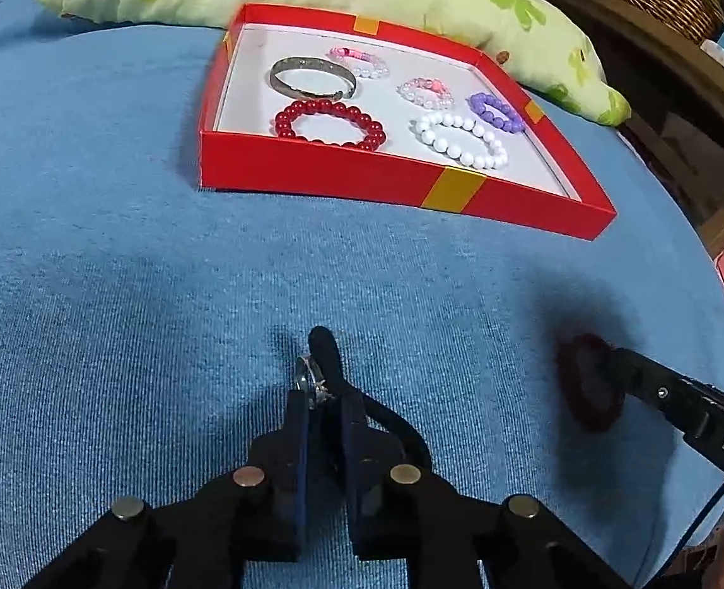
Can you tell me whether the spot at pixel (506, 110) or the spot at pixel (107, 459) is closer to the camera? The spot at pixel (107, 459)
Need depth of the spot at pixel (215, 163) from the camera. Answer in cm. 15.7 centimeters
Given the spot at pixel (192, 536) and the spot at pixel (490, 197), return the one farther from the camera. The spot at pixel (490, 197)
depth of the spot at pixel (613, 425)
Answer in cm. 16.3 centimeters
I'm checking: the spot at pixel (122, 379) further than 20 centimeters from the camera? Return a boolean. False
